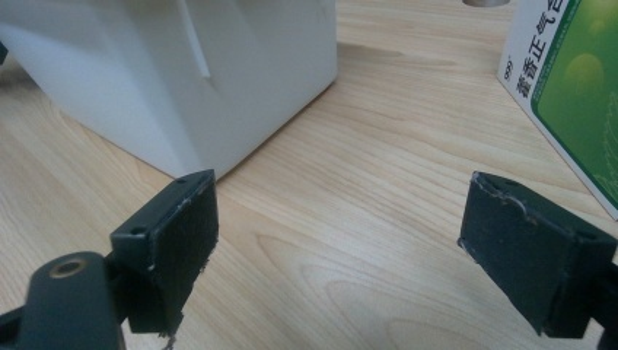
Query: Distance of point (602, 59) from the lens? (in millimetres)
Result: Close to 146 millimetres.
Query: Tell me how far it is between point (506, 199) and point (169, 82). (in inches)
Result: ~5.7 inches
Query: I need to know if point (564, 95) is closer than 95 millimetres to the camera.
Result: no
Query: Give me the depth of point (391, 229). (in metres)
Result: About 0.160 metres.
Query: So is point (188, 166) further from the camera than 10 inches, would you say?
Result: no
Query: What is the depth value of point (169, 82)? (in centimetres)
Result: Around 14.9 centimetres.
